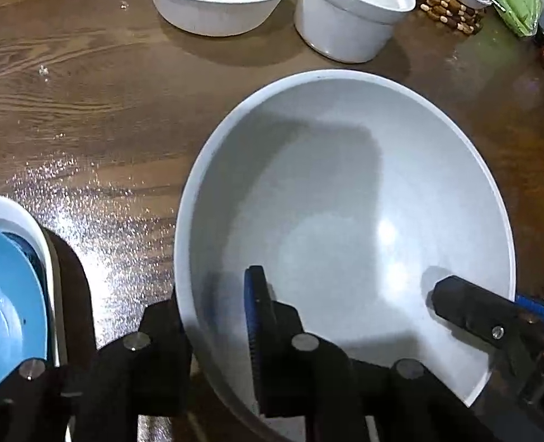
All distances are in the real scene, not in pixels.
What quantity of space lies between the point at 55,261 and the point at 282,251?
0.321 feet

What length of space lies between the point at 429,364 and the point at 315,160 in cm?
10.5

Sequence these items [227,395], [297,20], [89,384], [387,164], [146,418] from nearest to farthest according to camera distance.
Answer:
[89,384]
[227,395]
[146,418]
[387,164]
[297,20]

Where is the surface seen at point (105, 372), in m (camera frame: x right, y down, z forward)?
(-0.036, 0.035, 0.065)

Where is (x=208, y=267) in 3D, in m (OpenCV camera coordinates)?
(-0.022, 0.016, 0.116)

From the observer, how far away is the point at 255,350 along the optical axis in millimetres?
84

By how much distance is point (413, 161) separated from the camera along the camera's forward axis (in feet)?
0.498

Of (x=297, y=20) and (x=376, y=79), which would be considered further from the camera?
(x=297, y=20)

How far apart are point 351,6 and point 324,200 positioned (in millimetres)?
124

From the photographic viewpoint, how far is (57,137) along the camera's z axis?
0.161m

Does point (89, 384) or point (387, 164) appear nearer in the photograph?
point (89, 384)

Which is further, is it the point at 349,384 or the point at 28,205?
the point at 28,205

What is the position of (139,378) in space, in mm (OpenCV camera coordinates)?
(-29, 37, 70)

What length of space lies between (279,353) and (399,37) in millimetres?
299

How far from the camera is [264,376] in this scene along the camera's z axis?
0.243 feet

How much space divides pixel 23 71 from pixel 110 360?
0.209 metres

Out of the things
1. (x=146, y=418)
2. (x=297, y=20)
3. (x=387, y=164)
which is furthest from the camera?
(x=297, y=20)

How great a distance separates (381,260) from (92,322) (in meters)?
0.139

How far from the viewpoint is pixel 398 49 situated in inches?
10.27

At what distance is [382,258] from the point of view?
163mm

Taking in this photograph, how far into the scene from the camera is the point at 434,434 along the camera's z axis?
0.176 feet

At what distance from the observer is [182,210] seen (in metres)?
0.101

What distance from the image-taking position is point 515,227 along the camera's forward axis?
8.71 inches
